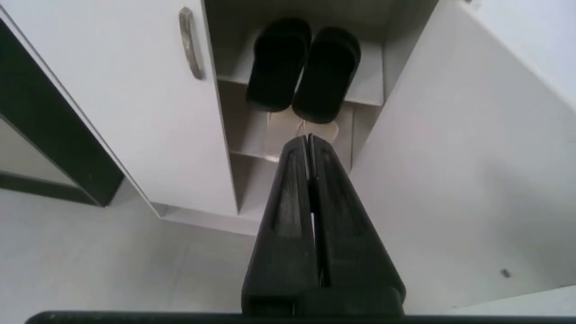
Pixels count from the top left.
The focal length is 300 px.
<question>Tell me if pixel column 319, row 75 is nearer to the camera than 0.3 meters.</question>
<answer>No.</answer>
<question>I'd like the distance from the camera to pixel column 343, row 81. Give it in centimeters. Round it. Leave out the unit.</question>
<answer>53</answer>
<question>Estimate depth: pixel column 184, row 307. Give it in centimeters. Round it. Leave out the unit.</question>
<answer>89</answer>
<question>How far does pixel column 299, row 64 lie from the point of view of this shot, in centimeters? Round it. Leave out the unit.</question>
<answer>54</answer>
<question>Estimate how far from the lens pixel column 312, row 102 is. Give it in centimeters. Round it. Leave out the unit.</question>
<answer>51</answer>
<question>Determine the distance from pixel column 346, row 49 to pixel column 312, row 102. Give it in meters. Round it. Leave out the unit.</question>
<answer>0.13</answer>
